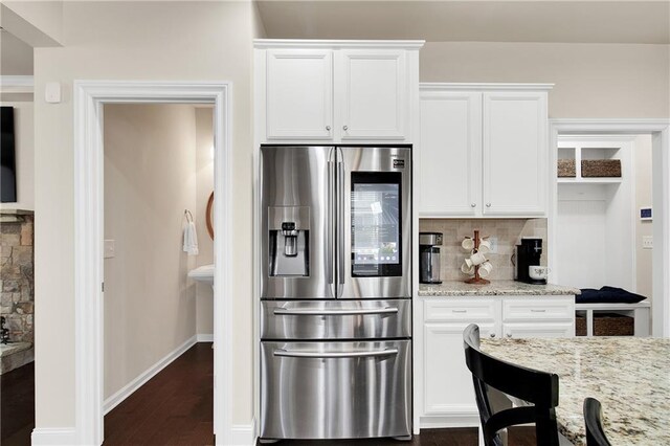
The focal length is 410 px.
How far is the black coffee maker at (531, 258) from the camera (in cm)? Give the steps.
Endpoints: (530, 237), (530, 283)
Real span ≈ 34.7 cm
Span in pixels = 283 − 237 = 46 px
Distance from the camera = focal length × real span ÷ span in pixels = 410 × 34.7 ÷ 46 = 309.3 cm
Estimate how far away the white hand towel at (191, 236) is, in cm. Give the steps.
Endpoints: (189, 222), (191, 255)
Real span ≈ 36.7 cm
Span in pixels = √((191 − 189)² + (255 − 222)²) = 33 px
Distance from the camera = focal length × real span ÷ span in pixels = 410 × 36.7 ÷ 33 = 456.0 cm
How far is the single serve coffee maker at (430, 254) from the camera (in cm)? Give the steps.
Endpoints: (430, 232), (430, 284)
Real span ≈ 38.6 cm
Span in pixels = 284 − 232 = 52 px
Distance from the camera = focal length × real span ÷ span in pixels = 410 × 38.6 ÷ 52 = 304.3 cm
